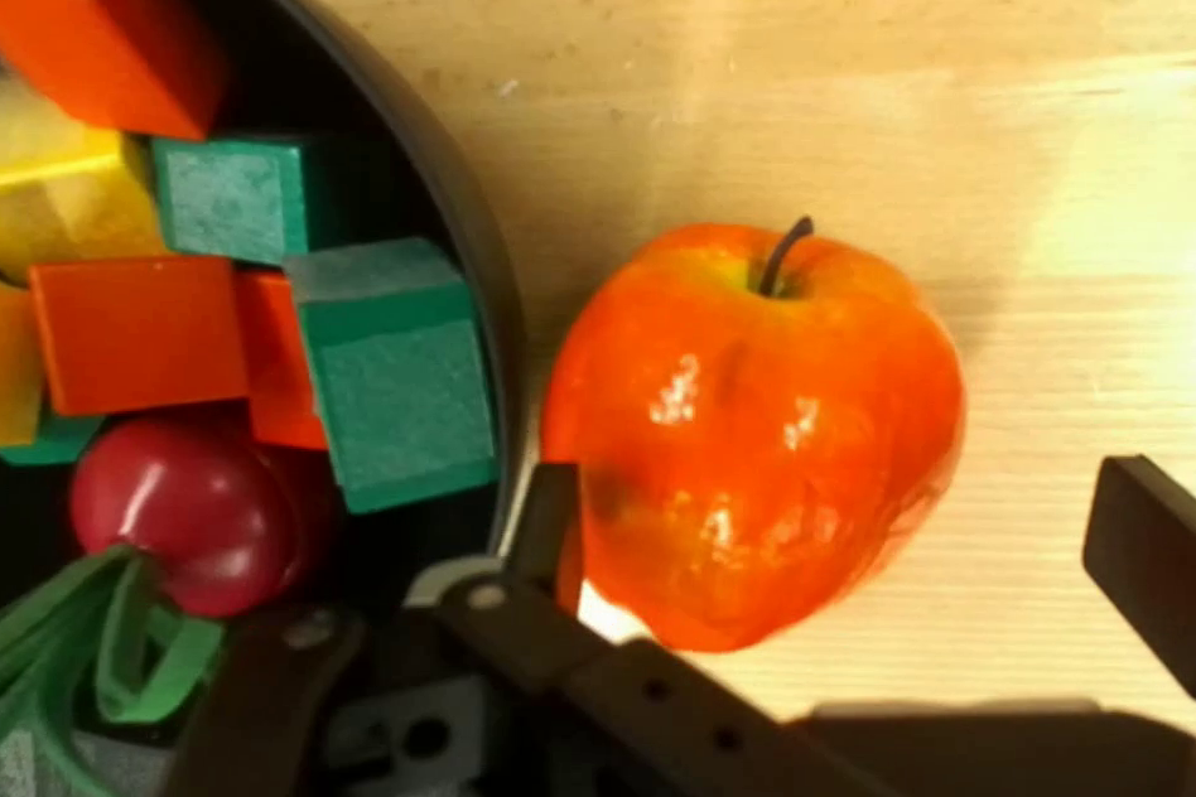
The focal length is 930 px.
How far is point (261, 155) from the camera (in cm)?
19.7
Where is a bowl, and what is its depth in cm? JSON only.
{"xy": [480, 241], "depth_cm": 18.7}
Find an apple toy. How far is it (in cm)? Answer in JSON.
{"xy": [755, 429], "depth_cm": 16.7}
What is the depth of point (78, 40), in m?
0.18
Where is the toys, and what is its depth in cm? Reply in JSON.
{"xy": [138, 337], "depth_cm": 20.3}
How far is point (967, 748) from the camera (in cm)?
9.0
